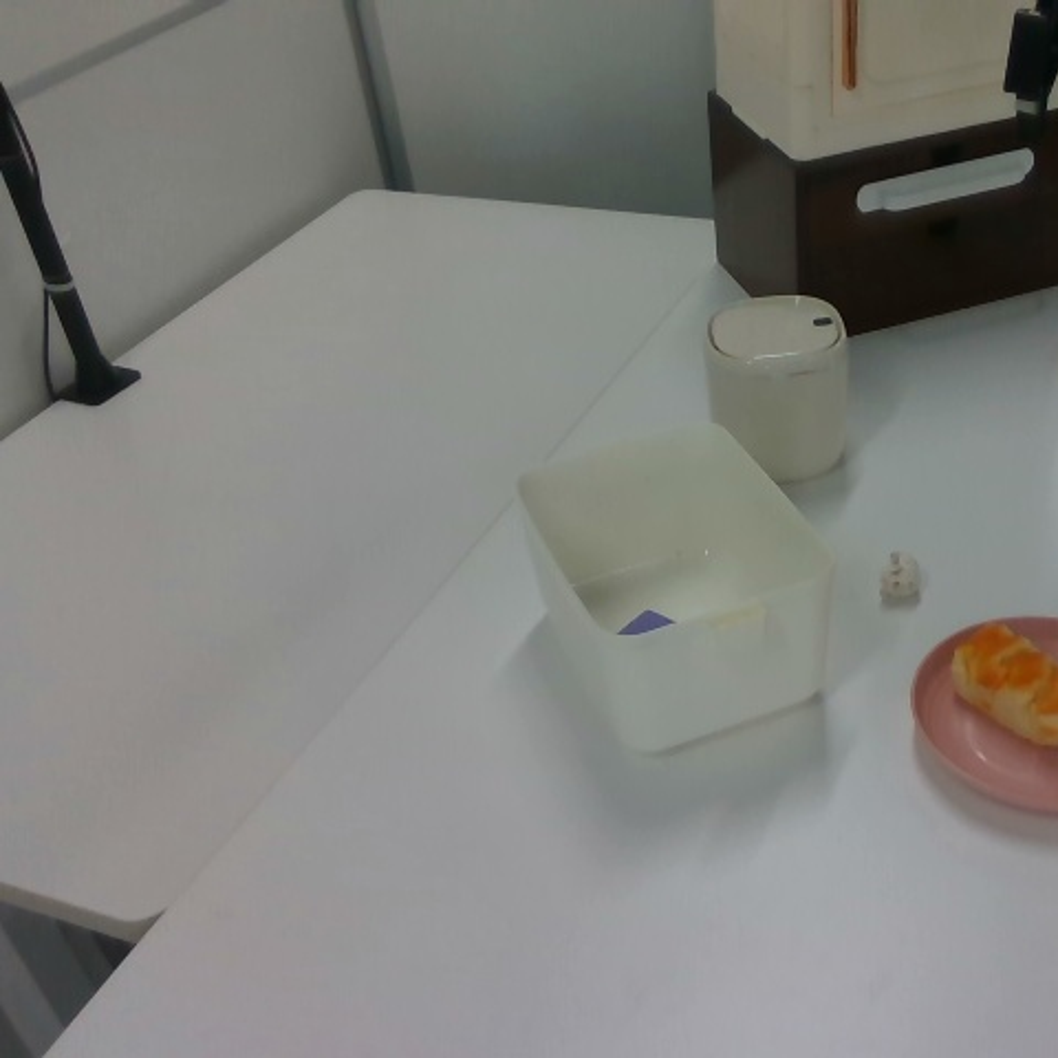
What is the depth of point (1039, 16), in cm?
97.9
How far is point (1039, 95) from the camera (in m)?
1.015
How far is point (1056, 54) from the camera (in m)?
1.009
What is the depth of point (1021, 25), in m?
0.979
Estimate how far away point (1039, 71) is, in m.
0.990
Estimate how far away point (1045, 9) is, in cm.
99.5
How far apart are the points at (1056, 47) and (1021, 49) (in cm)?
4.6
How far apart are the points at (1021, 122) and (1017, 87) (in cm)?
3.7
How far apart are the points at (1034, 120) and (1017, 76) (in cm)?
3.9
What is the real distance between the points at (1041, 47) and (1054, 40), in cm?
3.9
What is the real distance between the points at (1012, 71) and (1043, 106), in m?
0.044
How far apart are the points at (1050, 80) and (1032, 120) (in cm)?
3.1
